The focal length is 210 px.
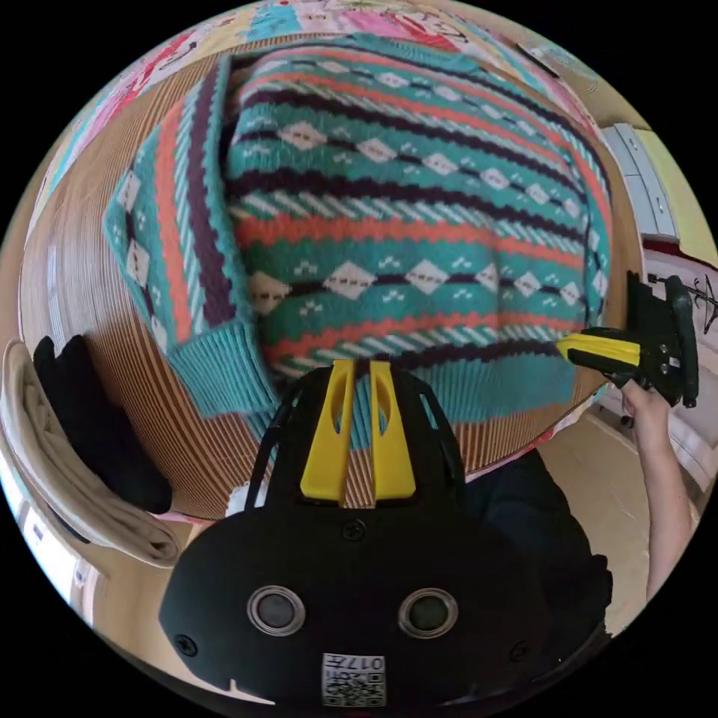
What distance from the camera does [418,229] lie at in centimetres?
11.7

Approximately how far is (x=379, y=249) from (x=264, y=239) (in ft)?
0.231

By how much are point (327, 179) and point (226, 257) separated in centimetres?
7.7

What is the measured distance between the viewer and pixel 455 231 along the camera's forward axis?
11.9 centimetres

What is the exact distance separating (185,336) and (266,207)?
9.8cm

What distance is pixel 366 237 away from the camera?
11.4 cm

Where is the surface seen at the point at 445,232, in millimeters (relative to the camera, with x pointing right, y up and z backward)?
(57, 90, -119)

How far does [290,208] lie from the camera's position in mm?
100

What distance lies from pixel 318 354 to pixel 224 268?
0.262 feet

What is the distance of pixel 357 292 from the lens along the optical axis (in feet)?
0.412

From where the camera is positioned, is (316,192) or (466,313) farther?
(466,313)

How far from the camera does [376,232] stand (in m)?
0.114

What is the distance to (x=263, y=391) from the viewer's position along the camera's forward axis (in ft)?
0.419

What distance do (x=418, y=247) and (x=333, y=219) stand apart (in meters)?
0.057

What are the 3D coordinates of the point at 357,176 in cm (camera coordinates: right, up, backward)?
(-0.3, 11.7, -9.9)

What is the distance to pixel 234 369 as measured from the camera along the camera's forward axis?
121 millimetres

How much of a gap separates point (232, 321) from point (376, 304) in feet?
0.293

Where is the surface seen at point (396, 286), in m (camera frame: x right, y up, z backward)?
(0.023, 0.051, -0.127)

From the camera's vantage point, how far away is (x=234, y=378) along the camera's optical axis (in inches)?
4.86
